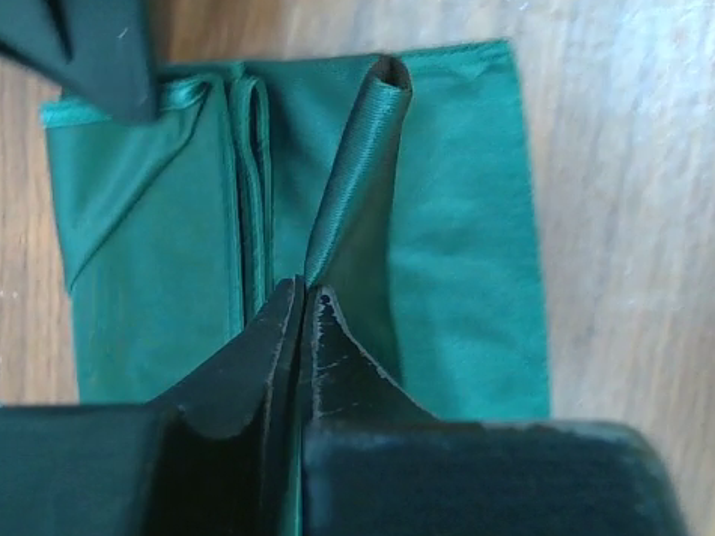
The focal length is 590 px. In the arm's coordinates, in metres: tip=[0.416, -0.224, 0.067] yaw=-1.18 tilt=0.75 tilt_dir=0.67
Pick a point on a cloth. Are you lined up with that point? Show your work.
Cloth: pixel (184, 210)
Going straight down, the gripper lands at: (350, 253)
Gap right in the picture ~ -0.056 m
Gap up in the picture ~ 0.014 m
Picture right, in the arm's axes = (cos(yaw), sin(yaw)) = (cos(-1.18), sin(-1.18)) = (0.381, -0.925)
Picture up, in the arm's axes = (-sin(yaw), cos(yaw)) = (0.925, 0.381)
Move = gap right * picture right + gap up * picture up = -0.056 * (0.381, -0.925) + 0.014 * (0.925, 0.381) = (-0.008, 0.057) m
New position = tip + move = (0.416, -0.224) + (-0.008, 0.057) = (0.408, -0.167) m
Distance to move = sqrt((-0.008)**2 + 0.057**2) = 0.058 m
Lined up (within 0.02 m)? 0.058 >= 0.02, so no
